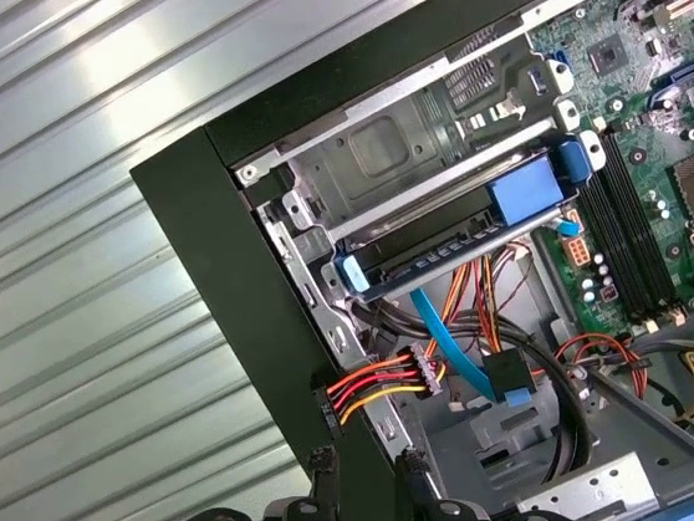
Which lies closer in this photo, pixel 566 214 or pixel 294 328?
pixel 294 328

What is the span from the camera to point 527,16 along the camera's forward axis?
0.194 metres

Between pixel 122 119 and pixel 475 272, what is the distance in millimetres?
276

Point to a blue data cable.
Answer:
(443, 333)

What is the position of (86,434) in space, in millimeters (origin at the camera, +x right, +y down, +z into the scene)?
(-217, 145, 394)

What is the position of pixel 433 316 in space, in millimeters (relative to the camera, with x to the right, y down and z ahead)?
(46, 30, 266)

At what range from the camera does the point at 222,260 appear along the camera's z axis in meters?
0.200

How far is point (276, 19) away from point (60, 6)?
0.156 metres

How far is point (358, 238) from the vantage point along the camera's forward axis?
8.96 inches

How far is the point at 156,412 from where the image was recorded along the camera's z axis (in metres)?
0.393

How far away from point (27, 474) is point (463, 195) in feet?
1.391

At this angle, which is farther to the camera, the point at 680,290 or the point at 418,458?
the point at 680,290

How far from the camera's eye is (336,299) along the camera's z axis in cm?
21.9

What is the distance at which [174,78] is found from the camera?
1.172 feet

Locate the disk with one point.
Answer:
[455,236]

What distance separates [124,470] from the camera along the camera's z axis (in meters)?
0.400

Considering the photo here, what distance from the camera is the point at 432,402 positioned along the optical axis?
392 mm

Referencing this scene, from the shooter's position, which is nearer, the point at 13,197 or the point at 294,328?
the point at 294,328

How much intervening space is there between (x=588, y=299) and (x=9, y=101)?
0.451 meters
